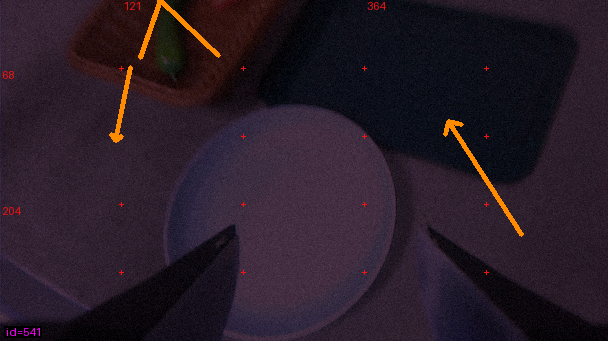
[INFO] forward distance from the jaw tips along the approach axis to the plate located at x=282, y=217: 23.7cm
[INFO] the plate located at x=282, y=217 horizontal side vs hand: left
